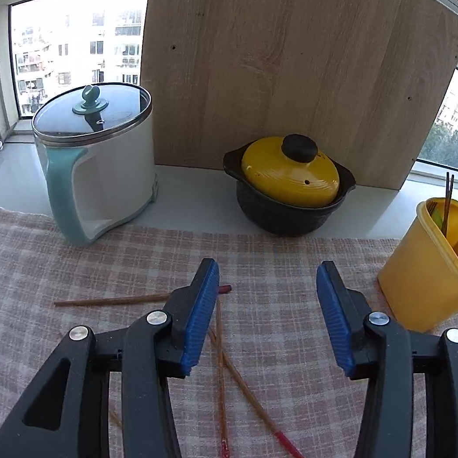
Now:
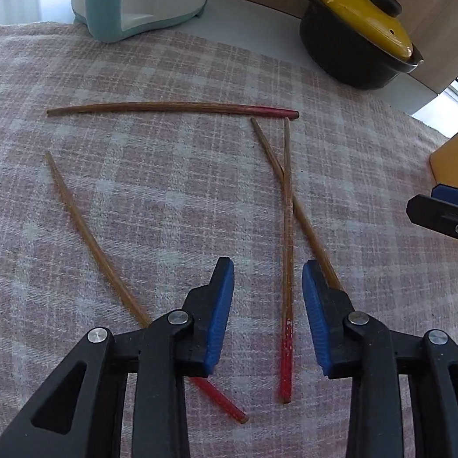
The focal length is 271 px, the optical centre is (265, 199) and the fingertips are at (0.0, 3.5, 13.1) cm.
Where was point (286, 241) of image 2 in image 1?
[220, 388]
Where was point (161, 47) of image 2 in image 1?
[123, 245]
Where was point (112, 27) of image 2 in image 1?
[81, 238]
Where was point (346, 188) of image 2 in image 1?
[275, 340]
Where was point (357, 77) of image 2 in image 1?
[290, 230]
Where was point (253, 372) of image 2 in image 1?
out of view
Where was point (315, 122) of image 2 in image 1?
[248, 288]
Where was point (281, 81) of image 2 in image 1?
[218, 257]
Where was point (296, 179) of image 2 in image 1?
[229, 342]
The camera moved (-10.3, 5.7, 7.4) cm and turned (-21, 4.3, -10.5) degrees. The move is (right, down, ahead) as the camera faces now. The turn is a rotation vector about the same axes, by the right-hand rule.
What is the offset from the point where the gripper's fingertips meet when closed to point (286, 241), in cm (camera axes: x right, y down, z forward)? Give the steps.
In image 1: (220, 388)
Lens distortion: too large to triangulate
Estimated depth ≈ 19.2 cm
Right of the camera = (x - centre x) * depth / focal length = (286 - 265) * 19.2 / 271 = 1.5 cm
Down from the camera = (y - centre y) * depth / focal length = (241 - 199) * 19.2 / 271 = 3.0 cm
Offset = (right, down, depth) - fingertips = (1.5, 3.0, 19.2) - (0.0, 3.5, 13.1) = (1.5, -0.5, 6.1) cm
If I closed now, would that point be between the fingertips? no
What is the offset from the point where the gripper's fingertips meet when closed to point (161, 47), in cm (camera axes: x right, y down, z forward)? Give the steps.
In image 1: (123, 245)
Lens distortion: too large to triangulate
Estimated depth ≈ 21.9 cm
Right of the camera ≈ -10.1 cm
Down from the camera ≈ -14.7 cm
Offset = (right, down, depth) - fingertips = (-10.1, -14.7, 21.9) - (0.0, 3.5, 13.1) = (-10.1, -18.2, 8.8) cm
If I closed now, would that point be between the fingertips? no
